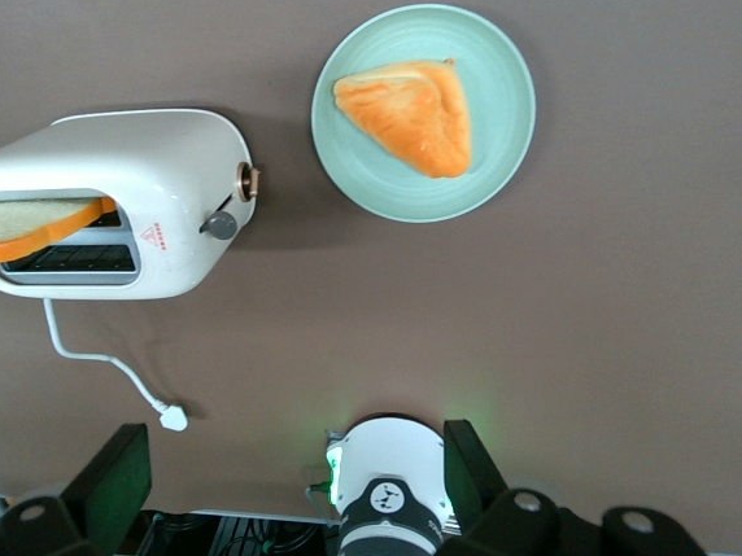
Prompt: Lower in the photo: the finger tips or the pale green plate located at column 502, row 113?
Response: The finger tips.

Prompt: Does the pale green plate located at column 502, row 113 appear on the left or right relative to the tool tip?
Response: Right.

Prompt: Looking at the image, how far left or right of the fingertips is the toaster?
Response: Left by 12.1 centimetres.

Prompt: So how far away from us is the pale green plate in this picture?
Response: 45.0 centimetres.

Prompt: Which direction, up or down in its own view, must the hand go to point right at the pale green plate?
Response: Up.

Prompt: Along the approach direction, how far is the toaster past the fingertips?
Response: 23.5 centimetres.

